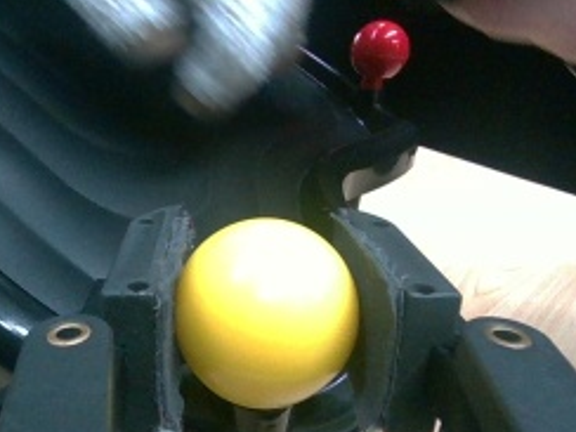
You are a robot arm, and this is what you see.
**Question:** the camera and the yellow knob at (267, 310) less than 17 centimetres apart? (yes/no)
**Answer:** yes

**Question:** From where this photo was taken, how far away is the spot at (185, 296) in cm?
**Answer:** 8.7

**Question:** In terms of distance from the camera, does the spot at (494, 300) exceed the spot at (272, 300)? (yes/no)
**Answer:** yes

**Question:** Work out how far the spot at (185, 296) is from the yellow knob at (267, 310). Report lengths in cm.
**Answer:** 1.5

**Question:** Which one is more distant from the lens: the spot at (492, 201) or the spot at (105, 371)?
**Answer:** spot at (492, 201)

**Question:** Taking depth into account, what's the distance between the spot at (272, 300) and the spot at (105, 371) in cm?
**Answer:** 3.0

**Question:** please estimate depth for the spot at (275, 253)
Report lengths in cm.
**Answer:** 9.0

